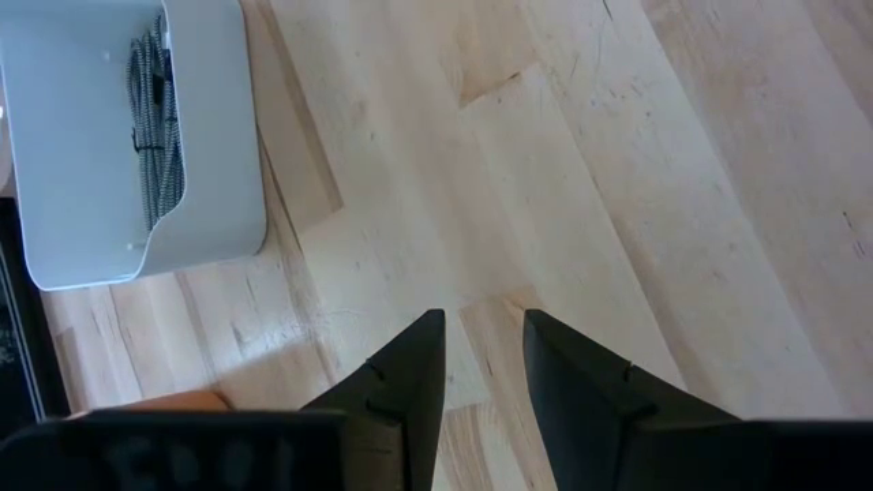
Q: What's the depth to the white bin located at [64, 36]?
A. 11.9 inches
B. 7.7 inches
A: A
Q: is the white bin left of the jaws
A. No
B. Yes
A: B
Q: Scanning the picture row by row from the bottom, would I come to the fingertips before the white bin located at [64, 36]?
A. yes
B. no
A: A
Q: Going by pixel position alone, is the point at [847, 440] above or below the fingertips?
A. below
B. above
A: A
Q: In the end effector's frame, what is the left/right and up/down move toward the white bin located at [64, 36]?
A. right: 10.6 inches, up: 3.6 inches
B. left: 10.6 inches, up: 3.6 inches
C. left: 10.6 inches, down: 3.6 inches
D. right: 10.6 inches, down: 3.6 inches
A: B
